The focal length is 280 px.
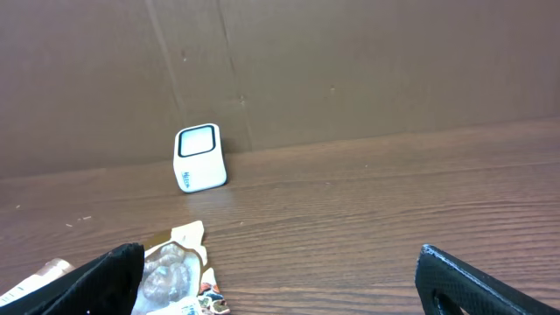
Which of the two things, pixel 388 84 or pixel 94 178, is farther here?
pixel 94 178

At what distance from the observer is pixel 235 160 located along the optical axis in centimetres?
62.9

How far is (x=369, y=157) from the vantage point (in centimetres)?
54.0

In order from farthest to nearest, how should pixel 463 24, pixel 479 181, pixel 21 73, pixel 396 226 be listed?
pixel 21 73 → pixel 463 24 → pixel 479 181 → pixel 396 226

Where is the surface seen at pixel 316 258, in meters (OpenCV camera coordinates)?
(0.046, 0.121, 0.337)

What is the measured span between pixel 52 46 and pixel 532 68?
0.99 m

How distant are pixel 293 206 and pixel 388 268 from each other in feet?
0.56

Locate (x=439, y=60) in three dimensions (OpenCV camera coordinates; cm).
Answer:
(31.1, -18.4, 54.1)

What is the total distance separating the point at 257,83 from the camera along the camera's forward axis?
60.5 cm

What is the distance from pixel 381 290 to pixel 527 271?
141 millimetres

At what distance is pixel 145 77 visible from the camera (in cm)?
62.9

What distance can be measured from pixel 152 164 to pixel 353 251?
540 mm

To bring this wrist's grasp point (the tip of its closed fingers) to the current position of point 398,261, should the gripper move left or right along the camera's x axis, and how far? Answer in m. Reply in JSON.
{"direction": "right", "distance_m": 0.134}

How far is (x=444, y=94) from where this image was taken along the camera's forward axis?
1.855 ft

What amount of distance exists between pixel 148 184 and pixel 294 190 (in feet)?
1.07

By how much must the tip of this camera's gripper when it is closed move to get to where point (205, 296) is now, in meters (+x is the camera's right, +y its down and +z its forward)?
(-0.075, 0.110, 0.197)

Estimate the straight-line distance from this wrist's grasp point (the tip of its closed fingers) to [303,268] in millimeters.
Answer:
252

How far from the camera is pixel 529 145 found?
0.48 metres

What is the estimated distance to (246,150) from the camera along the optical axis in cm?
67.6

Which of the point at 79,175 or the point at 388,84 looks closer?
the point at 388,84

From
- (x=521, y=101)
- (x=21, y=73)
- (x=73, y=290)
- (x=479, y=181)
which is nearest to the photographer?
(x=73, y=290)

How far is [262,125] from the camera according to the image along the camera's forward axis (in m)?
0.65

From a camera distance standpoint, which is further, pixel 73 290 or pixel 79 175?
pixel 79 175

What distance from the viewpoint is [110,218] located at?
50.0 cm

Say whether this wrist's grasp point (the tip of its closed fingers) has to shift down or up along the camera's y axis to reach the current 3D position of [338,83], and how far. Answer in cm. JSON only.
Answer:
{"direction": "up", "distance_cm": 18.5}

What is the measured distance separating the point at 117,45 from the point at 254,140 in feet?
1.18

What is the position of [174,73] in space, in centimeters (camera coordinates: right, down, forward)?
(-22.5, -18.2, 61.7)
